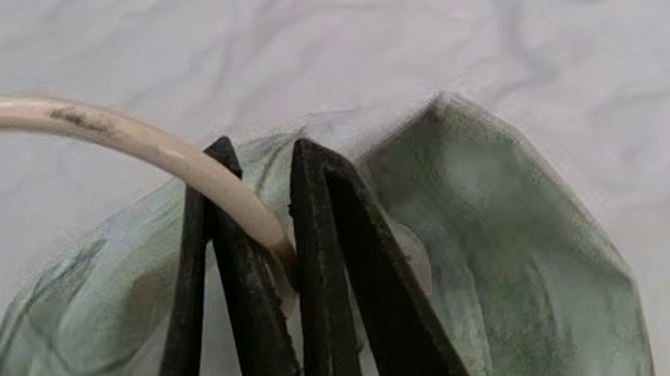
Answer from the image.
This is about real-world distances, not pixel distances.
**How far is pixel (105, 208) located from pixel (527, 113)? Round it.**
approx 32cm

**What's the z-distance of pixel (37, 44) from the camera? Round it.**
65cm from the camera.

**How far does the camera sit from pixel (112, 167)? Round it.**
I'd estimate 59cm.

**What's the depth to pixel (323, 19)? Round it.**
It's 66cm away.

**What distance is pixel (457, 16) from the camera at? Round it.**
66cm from the camera.

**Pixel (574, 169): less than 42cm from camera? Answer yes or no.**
No.

